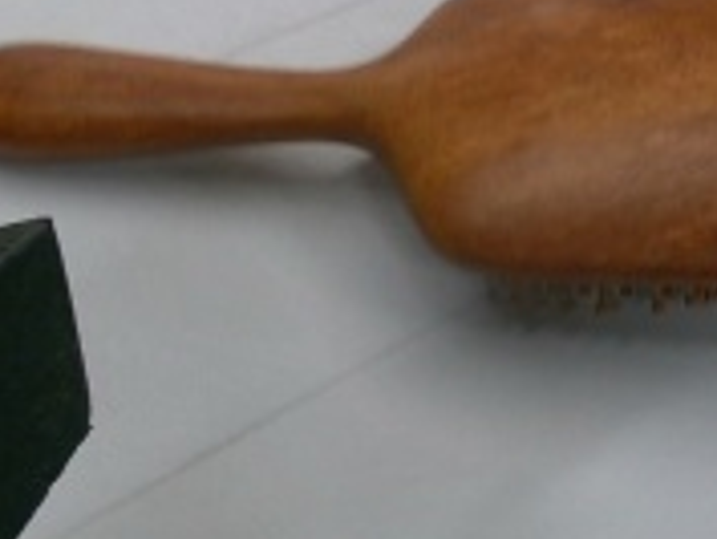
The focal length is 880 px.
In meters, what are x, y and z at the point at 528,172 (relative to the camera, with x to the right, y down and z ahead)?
(0.034, -0.019, 0.176)

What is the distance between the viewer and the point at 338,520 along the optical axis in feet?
0.596

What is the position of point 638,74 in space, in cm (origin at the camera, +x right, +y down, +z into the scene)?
(5.8, -4.0, 18.1)

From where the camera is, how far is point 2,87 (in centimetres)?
21.3

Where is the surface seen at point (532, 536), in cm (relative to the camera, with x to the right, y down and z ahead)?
(3.7, 5.6, 17.9)

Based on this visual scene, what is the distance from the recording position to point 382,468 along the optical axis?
0.187 metres

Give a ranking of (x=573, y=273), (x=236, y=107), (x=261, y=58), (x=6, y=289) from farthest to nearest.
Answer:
1. (x=261, y=58)
2. (x=236, y=107)
3. (x=573, y=273)
4. (x=6, y=289)

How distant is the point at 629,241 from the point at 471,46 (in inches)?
2.25

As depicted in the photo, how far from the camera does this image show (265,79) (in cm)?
20.6

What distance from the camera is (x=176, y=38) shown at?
244 millimetres

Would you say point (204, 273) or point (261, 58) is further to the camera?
point (261, 58)

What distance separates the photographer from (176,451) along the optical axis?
19.0cm

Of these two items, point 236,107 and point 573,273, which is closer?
point 573,273

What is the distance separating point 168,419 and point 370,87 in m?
0.084

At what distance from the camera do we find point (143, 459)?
18.9 cm

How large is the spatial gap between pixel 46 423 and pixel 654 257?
0.120 m

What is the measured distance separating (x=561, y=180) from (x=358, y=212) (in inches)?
2.34

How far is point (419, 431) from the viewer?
0.191m

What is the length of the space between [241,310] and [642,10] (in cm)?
11.2

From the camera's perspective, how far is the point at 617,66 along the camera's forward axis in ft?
0.600

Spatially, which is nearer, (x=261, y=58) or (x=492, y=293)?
(x=492, y=293)

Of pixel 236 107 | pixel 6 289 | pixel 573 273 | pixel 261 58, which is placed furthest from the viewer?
pixel 261 58

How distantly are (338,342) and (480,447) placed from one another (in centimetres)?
4.0
